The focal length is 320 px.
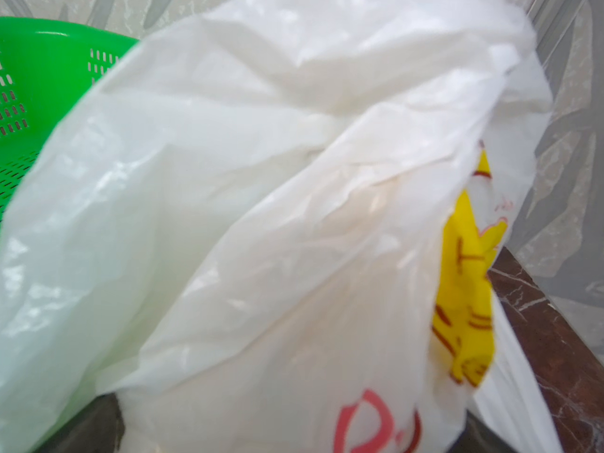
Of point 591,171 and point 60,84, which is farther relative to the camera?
point 591,171

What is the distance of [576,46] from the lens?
39.8 centimetres

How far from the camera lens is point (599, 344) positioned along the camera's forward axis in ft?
1.124

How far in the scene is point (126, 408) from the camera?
0.070 metres

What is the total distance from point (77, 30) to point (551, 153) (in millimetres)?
538

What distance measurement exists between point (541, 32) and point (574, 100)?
0.094 m

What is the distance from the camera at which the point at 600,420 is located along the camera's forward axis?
23.0cm

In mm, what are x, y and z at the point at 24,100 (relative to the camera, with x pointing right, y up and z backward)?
(-268, 114, -280)

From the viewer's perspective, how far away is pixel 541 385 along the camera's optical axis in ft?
0.782

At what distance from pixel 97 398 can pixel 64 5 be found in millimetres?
475

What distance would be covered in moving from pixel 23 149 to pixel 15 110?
0.116 ft

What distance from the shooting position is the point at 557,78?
416mm

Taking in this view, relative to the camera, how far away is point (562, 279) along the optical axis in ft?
1.261

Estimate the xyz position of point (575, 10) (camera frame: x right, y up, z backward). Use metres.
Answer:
(0.312, 0.233, -0.400)

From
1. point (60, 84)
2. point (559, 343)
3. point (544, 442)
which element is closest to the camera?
point (544, 442)

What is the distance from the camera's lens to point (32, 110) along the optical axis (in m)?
0.288

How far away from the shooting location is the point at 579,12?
39.9 centimetres

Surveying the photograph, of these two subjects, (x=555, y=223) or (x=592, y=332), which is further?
(x=555, y=223)

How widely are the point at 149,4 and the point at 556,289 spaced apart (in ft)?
1.869

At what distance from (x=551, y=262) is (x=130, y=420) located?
46.1cm

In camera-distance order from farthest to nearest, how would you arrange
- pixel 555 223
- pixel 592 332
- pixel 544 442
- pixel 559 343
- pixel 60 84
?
1. pixel 555 223
2. pixel 592 332
3. pixel 60 84
4. pixel 559 343
5. pixel 544 442

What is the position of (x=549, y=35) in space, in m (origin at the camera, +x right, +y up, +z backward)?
(0.298, 0.217, -0.418)
